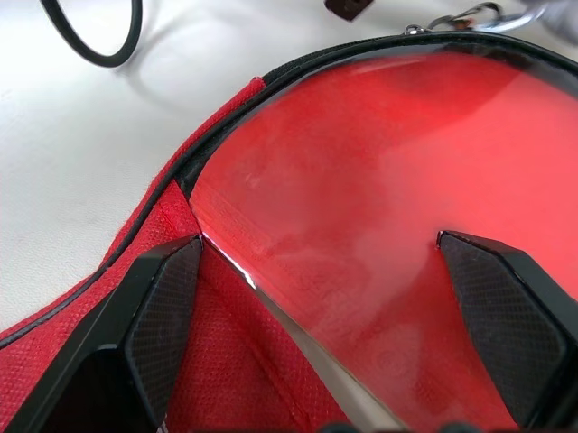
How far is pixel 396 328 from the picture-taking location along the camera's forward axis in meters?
0.09

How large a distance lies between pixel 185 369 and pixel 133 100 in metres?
0.10

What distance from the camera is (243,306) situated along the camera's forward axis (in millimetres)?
93

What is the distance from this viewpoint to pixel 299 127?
0.12 m

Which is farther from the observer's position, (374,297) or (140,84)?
(140,84)

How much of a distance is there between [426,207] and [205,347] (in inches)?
2.95

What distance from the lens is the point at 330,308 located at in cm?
9.6

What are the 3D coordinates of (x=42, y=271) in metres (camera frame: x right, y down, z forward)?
(-0.072, 0.016, 0.105)

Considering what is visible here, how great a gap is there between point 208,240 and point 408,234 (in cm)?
5.8

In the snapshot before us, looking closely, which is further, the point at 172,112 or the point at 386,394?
the point at 172,112

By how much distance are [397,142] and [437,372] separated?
0.231ft

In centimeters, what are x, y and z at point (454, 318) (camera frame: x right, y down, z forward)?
(4.5, 2.7, 9.3)

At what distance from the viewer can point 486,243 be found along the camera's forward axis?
3.34 inches

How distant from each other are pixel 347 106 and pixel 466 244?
6.2 cm

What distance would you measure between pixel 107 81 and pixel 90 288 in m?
0.09

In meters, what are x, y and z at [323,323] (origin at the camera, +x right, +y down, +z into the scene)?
(0.010, 0.028, 0.095)

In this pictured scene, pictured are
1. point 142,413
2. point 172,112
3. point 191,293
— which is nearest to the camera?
point 142,413

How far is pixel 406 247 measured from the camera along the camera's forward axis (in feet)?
0.34

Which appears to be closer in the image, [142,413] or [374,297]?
[142,413]

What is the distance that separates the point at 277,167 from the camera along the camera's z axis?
113mm

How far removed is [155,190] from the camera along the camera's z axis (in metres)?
0.10

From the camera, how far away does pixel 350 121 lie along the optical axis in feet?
0.40

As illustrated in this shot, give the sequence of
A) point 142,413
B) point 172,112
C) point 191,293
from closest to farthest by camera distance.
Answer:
point 142,413, point 191,293, point 172,112
